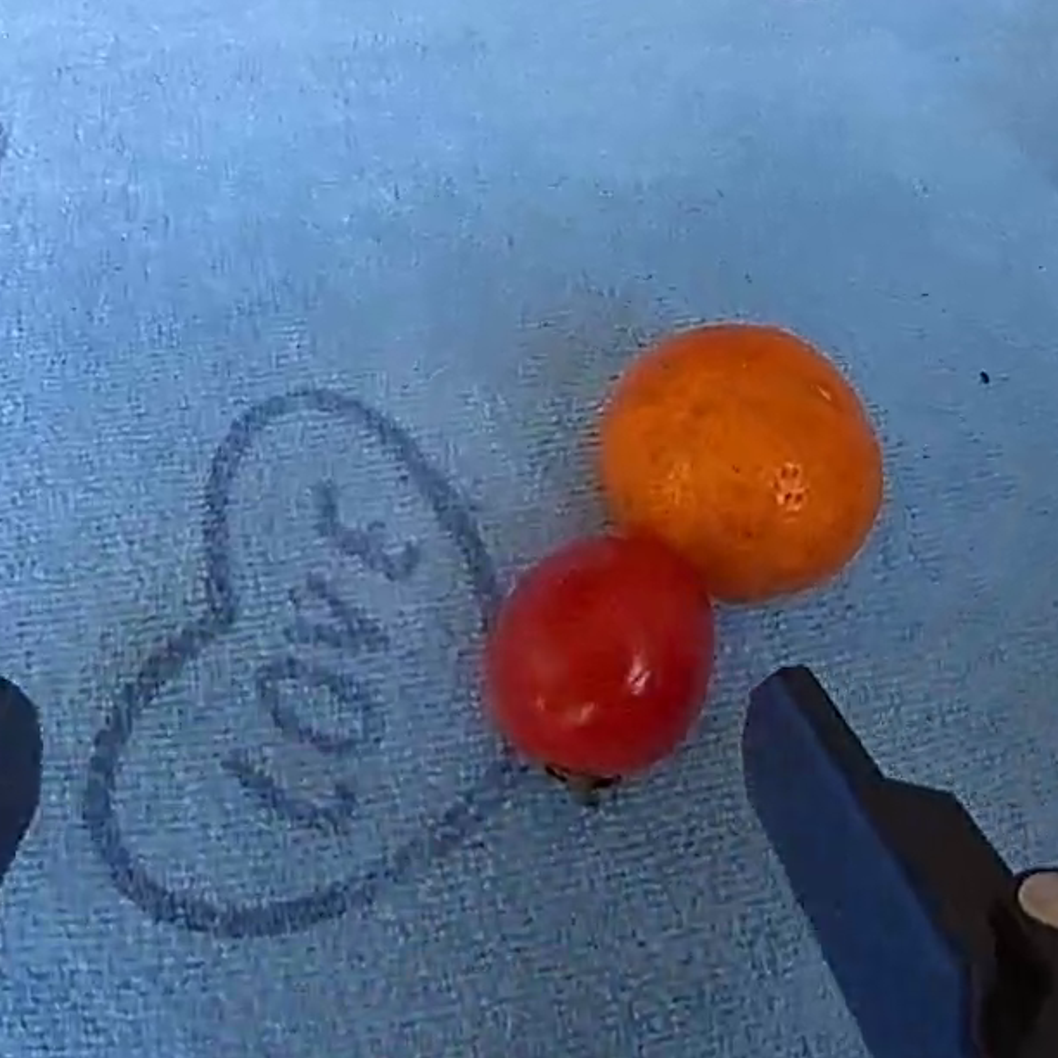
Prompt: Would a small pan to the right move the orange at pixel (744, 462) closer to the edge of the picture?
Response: No.

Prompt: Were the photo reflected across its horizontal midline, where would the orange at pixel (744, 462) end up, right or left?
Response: Right.

